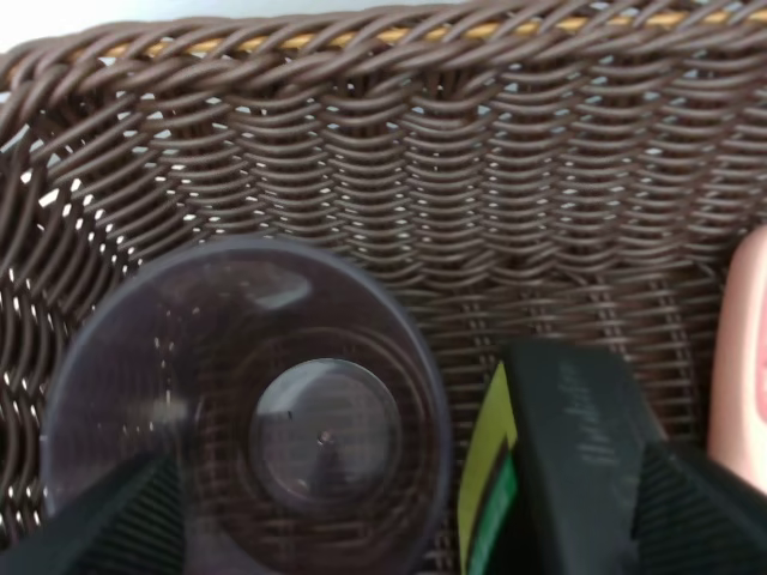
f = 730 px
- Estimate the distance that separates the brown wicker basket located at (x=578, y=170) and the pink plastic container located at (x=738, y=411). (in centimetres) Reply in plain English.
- About 7.8 cm.
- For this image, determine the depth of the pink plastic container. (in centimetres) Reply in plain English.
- The depth is 19.7 cm.
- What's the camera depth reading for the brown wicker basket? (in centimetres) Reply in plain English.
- Close to 20.1 cm.
